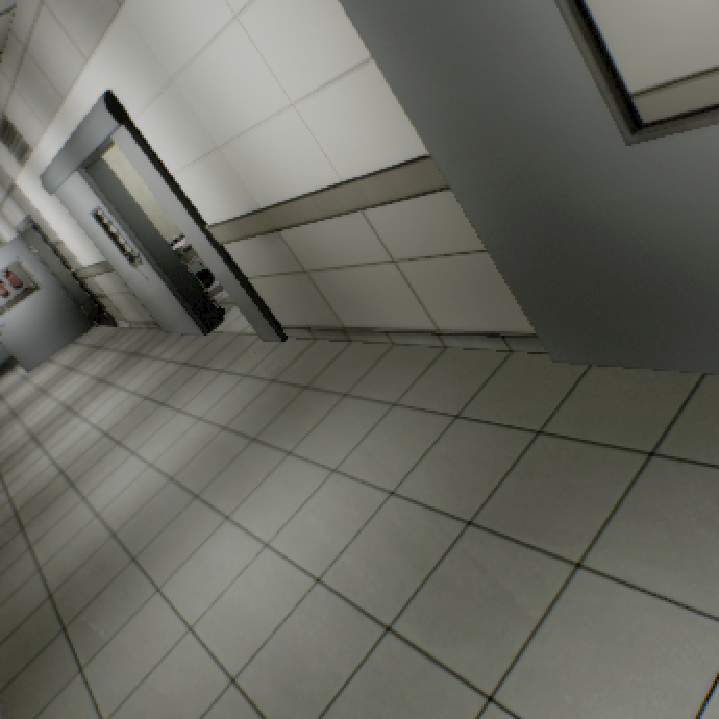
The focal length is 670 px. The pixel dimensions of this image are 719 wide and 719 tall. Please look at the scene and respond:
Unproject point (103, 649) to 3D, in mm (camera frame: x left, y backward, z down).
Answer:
(1300, -3409, 1434)

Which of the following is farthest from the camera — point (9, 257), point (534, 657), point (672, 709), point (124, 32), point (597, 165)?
point (9, 257)

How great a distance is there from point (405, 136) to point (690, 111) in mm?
1217

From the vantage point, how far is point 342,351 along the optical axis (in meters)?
4.70

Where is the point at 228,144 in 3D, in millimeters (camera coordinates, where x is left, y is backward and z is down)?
(828, -3994, -1351)

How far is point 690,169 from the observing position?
2.07 metres

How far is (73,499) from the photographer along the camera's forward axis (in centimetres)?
533

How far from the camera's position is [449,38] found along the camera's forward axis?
2273 mm

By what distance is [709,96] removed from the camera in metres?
1.95

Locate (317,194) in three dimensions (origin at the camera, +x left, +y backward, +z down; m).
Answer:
(0.24, -3.62, -0.93)

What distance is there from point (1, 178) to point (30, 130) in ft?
10.2

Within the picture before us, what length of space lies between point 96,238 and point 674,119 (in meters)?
6.72

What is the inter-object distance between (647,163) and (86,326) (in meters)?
11.1

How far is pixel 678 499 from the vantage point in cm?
229

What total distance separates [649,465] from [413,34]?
1.74 metres

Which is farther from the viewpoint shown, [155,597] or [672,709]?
[155,597]

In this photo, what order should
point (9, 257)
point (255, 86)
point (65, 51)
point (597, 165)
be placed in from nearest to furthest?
point (597, 165) → point (255, 86) → point (65, 51) → point (9, 257)

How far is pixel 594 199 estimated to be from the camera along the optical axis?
238cm

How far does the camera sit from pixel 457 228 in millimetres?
3112

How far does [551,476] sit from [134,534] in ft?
8.98

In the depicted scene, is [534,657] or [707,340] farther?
[707,340]

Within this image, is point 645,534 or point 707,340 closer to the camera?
point 645,534

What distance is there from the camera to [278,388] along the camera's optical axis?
4.81 meters
